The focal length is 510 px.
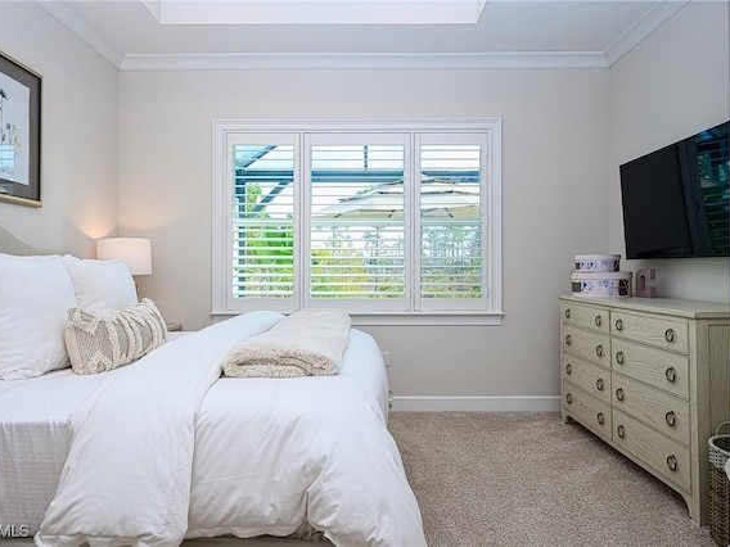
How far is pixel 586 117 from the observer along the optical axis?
3.86 metres

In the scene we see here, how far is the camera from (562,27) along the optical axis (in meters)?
3.39

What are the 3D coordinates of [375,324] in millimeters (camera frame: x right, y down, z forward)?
(80, 377, 3827)

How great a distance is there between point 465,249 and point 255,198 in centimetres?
162

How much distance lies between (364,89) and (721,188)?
2.38m

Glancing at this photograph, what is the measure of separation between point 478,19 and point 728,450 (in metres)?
2.72

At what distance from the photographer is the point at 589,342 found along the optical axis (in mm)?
3188

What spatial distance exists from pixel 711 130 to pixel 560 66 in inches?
63.7

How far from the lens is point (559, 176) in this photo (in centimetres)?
385

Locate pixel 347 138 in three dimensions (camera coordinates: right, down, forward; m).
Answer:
(-0.13, -1.01, 3.84)

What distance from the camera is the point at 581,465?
282 cm

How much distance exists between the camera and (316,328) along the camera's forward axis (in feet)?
7.65

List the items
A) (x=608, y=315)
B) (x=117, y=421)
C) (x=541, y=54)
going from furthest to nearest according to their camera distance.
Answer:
(x=541, y=54)
(x=608, y=315)
(x=117, y=421)

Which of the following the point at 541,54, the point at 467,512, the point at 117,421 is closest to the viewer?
the point at 117,421

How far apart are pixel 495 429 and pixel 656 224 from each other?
160 centimetres

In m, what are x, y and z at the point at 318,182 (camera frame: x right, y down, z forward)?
(-0.35, -0.68, 3.84)

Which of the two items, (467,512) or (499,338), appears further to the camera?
(499,338)

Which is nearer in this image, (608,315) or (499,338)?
(608,315)

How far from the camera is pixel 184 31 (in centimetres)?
341

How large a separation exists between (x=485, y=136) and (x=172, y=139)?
7.65 feet

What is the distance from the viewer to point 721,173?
2.42 meters

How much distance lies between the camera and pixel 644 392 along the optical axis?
8.44 ft

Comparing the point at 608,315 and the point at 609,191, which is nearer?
the point at 608,315
